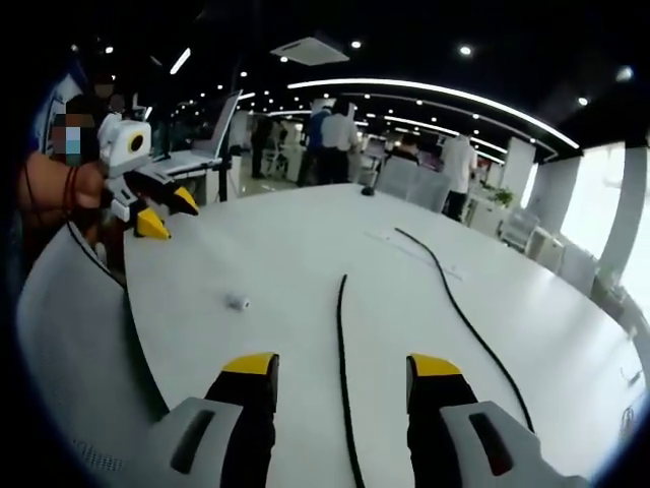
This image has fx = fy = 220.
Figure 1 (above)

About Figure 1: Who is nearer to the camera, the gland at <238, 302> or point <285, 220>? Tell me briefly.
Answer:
Closer: the gland at <238, 302>
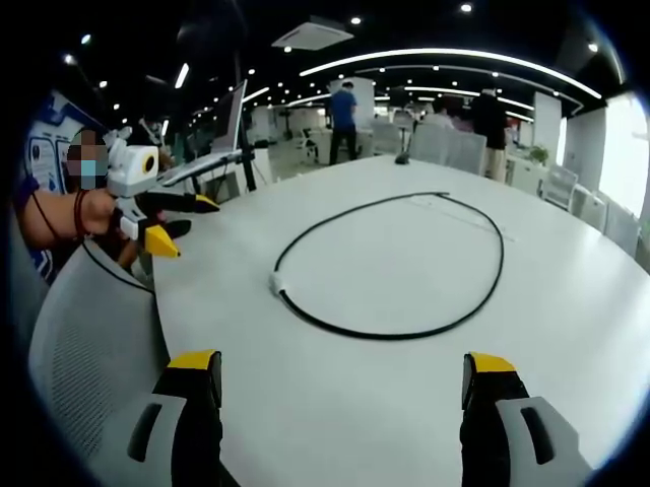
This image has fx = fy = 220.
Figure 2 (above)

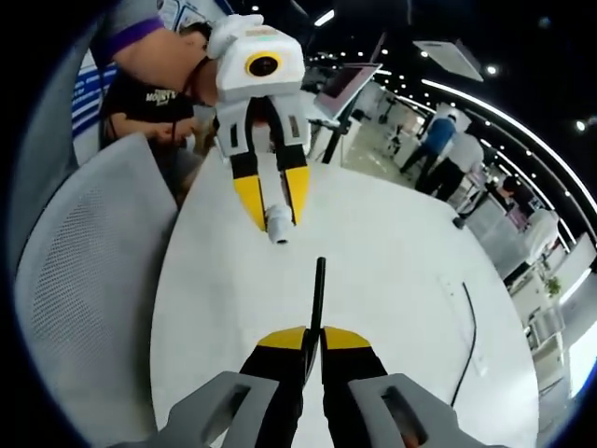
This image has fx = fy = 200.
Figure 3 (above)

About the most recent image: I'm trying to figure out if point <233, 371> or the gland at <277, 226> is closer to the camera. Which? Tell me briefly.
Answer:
The gland at <277, 226> is closer.
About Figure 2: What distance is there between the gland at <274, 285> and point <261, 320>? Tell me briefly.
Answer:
Roughly 0.05 m.
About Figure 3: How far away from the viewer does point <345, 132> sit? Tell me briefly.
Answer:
Roughly 0.66 m from the viewpoint.
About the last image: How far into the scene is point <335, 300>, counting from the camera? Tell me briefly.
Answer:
About 0.29 m from the camera.
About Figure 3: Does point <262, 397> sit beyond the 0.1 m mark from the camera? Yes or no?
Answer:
No.
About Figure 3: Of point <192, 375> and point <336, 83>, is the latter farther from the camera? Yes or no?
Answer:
Yes.
